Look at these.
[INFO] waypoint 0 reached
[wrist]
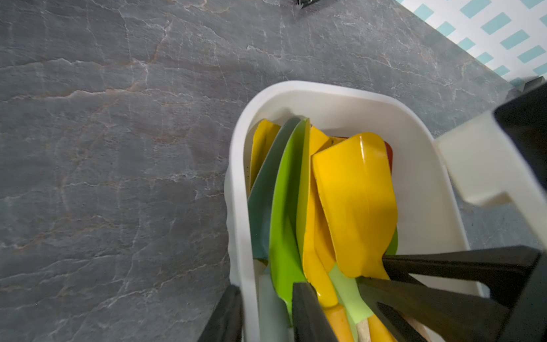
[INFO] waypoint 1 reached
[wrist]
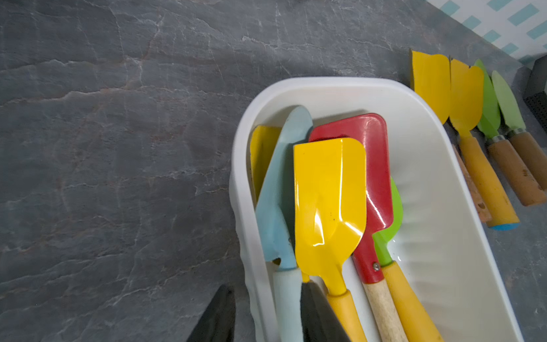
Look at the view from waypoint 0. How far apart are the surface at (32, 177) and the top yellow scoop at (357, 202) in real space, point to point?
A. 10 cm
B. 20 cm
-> B. 20 cm
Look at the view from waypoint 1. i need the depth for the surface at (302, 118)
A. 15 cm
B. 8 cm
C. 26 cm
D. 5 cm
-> A. 15 cm
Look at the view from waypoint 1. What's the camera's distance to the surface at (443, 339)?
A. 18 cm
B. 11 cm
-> A. 18 cm
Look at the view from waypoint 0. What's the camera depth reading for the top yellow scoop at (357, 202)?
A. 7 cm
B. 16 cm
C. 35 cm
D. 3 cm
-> B. 16 cm
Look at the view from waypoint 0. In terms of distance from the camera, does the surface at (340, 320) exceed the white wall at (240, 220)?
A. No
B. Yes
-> B. Yes
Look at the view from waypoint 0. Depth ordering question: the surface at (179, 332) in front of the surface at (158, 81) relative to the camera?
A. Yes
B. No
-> A. Yes
